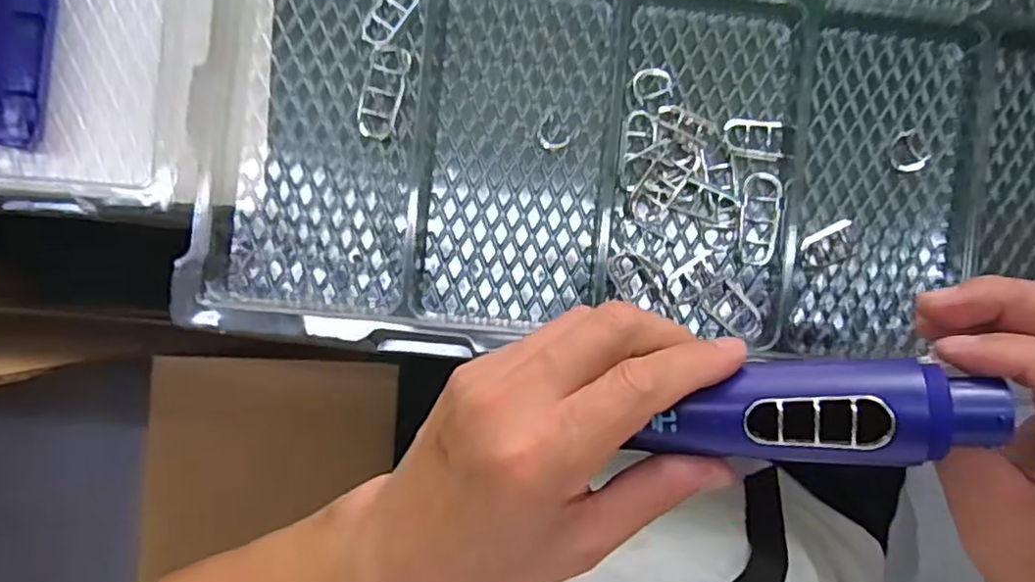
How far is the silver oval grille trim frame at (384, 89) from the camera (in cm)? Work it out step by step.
Endpoints: (396, 47), (369, 140)
True size ≈ 5.4 cm
Apparent size = √((396 − 369)² + (140 − 47)²) = 97 px
Focal length ≈ 670 px
Distance = focal length × true size / apparent size = 670 × 5.4 / 97 = 37.3 cm
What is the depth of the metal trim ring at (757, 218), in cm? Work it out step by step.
Endpoints: (762, 170), (757, 265)
True size ≈ 5.5 cm
Apparent size = √((762 − 757)² + (265 − 170)²) = 95 px
Distance = focal length × true size / apparent size = 670 × 5.5 / 95 = 38.8 cm
